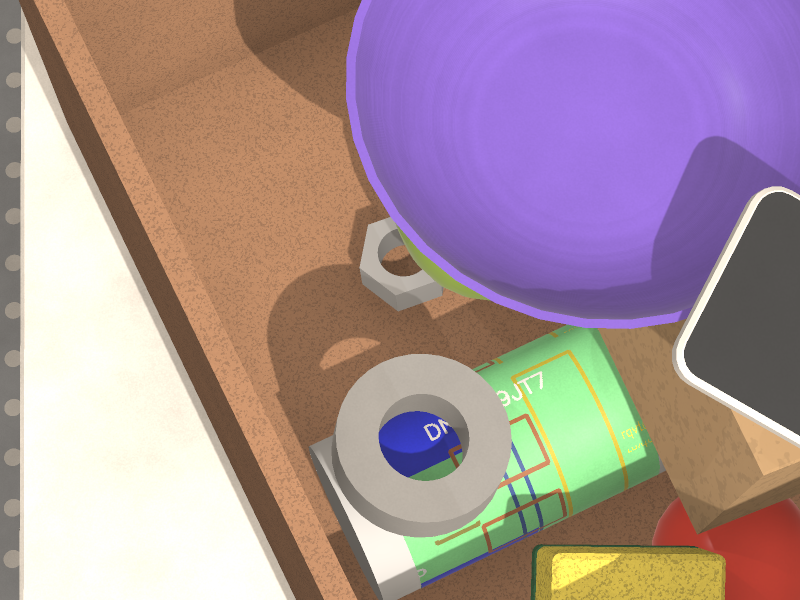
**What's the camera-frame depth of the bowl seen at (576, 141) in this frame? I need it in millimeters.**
about 866 mm

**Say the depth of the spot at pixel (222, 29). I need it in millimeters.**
about 1030 mm

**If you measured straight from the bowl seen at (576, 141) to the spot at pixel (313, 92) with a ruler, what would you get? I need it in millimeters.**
about 211 mm

